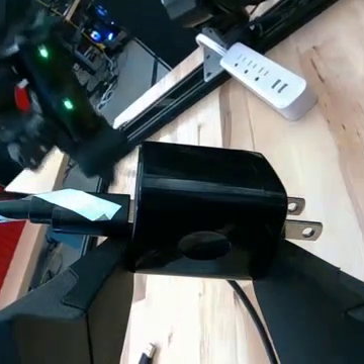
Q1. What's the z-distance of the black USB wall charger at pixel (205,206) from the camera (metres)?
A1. 0.083

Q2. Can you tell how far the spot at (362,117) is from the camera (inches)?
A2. 13.4

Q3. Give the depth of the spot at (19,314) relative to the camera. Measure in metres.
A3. 0.036

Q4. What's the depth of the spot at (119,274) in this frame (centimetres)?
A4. 8.0

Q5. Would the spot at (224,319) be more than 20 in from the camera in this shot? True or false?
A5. false

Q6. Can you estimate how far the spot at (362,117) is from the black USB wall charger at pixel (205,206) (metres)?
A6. 0.321

